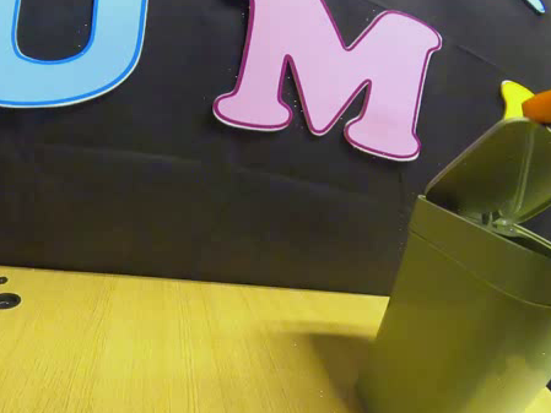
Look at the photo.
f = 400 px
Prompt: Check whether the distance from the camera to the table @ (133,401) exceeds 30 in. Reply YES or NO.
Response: NO

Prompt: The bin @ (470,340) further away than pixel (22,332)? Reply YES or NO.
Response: NO

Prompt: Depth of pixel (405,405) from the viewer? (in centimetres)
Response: 36.6 cm

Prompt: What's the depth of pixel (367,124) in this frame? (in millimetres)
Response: 632 mm

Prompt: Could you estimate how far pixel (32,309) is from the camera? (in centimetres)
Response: 47.4 cm

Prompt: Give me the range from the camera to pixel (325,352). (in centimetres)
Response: 56.5 cm

